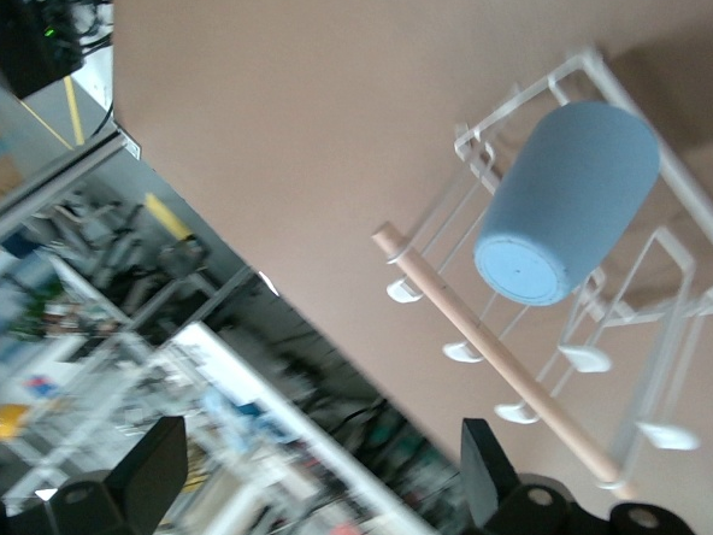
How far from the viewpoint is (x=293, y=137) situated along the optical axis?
55.6 cm

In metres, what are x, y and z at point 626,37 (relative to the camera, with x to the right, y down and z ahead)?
(0.165, -0.140, 0.284)

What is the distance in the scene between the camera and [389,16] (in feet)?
1.209

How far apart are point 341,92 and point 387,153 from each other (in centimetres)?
7.5

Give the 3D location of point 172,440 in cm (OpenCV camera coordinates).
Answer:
(-5.5, 5.2, 13.9)

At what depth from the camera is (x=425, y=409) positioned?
0.918 metres

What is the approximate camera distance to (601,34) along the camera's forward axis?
29.0cm

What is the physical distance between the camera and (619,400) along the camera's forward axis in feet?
1.768

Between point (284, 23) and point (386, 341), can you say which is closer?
point (284, 23)

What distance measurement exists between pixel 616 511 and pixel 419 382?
763mm

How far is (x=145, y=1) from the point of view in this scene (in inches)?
21.29

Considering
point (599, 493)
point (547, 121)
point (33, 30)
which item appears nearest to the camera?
point (547, 121)

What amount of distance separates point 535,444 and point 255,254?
581mm

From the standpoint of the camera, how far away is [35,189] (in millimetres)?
779

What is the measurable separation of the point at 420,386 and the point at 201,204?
20.67 inches

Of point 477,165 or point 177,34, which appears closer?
point 477,165

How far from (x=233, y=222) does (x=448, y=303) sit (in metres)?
0.629

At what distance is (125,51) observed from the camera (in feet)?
2.114

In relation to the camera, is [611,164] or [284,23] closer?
[611,164]

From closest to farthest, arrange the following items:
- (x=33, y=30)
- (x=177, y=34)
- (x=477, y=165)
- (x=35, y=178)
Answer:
(x=477, y=165), (x=177, y=34), (x=33, y=30), (x=35, y=178)

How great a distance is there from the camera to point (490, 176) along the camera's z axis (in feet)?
1.367

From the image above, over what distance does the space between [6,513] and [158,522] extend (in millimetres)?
40

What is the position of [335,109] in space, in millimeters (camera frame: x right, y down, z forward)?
(-22, -163, 479)
